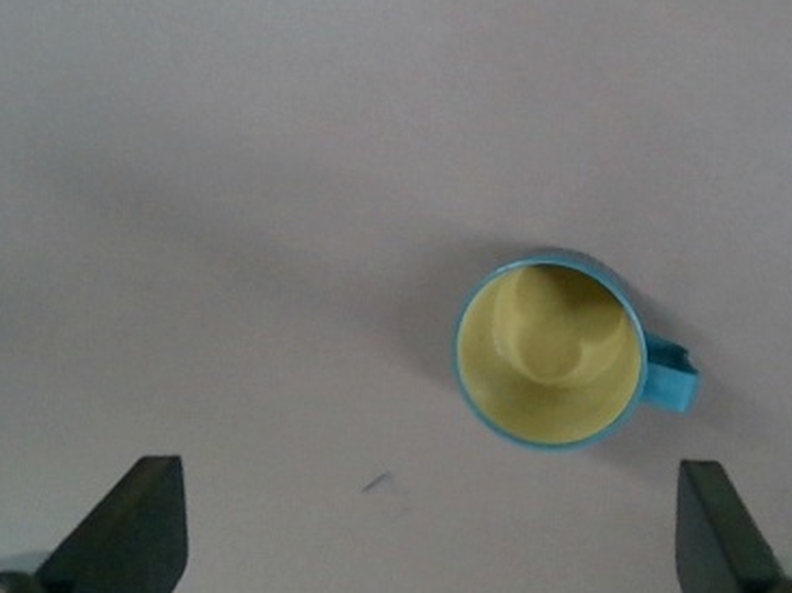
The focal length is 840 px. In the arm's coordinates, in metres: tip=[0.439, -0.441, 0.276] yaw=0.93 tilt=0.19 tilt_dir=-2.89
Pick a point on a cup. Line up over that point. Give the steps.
Cup: at (555, 361)
Going straight down, the gripper lands at: (543, 325)
Gap right in the picture ≈ 0.006 m
Gap up in the picture ≈ -0.019 m
Picture right, in the arm's axes = (cos(yaw), sin(yaw)) = (cos(0.93), sin(0.93)) = (0.598, 0.802)
Picture up, in the arm's axes = (-sin(yaw), cos(yaw)) = (-0.802, 0.598)
Move = gap right × picture right + gap up × picture up = 0.006 × (0.598, 0.802) + (-0.019) × (-0.802, 0.598) = (0.019, -0.007) m
New position = tip + move = (0.439, -0.441) + (0.019, -0.007) = (0.458, -0.448) m
Length of the move = √(0.019² + (-0.007)²) = 0.02025 m
Lined up to begin with (within 0.02 m)? 0.02025 ≥ 0.02, so no
